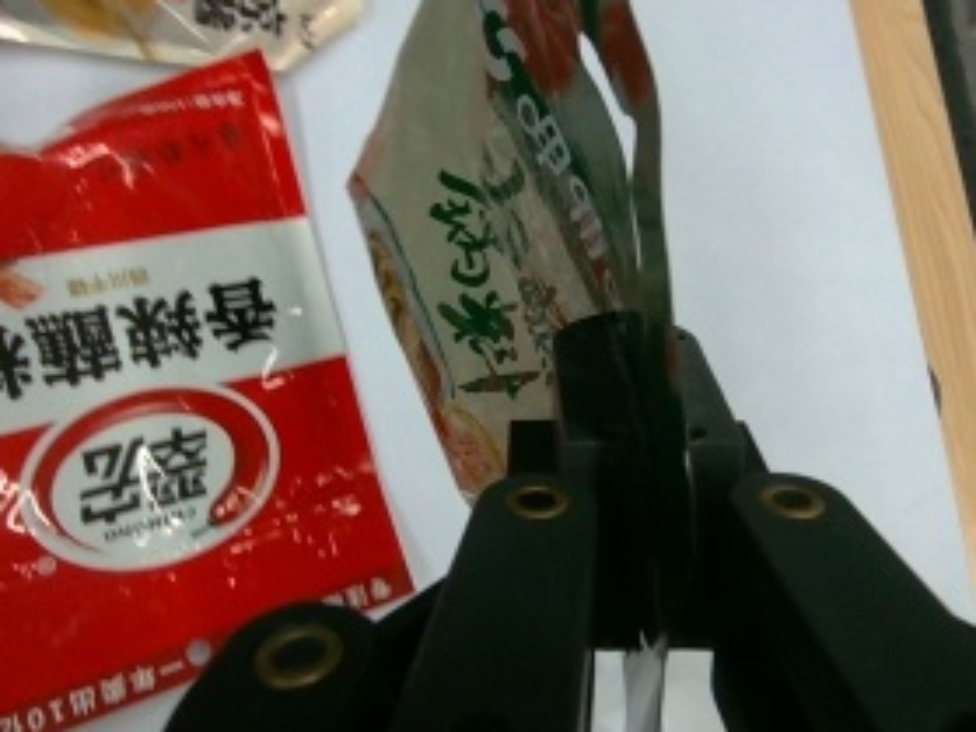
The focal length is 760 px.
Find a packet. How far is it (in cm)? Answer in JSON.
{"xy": [124, 478], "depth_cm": 27.3}
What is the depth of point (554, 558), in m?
0.063
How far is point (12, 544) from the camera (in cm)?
25.7
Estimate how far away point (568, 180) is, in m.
0.104
